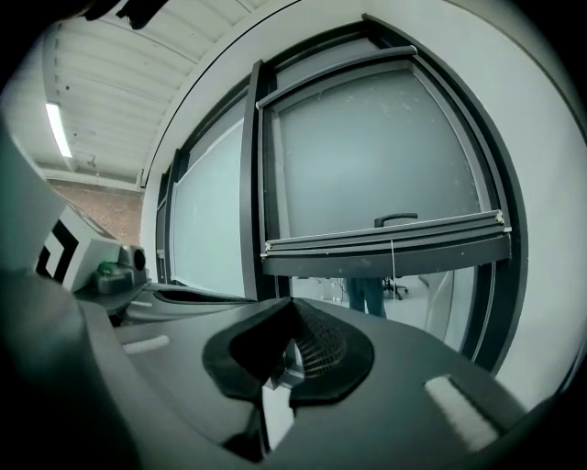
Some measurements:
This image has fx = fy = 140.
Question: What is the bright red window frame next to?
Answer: The window frame is dark grey or black rather than red, and it is set in a pale wall.

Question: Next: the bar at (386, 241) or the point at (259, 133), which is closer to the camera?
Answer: bar at (386, 241)

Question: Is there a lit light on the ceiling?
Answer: Yes, there is.

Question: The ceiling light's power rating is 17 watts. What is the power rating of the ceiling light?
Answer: The ceiling light is rated at 17 watts.

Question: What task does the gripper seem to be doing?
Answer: It seems to be working at a window, perhaps opening or closing it by its handle.

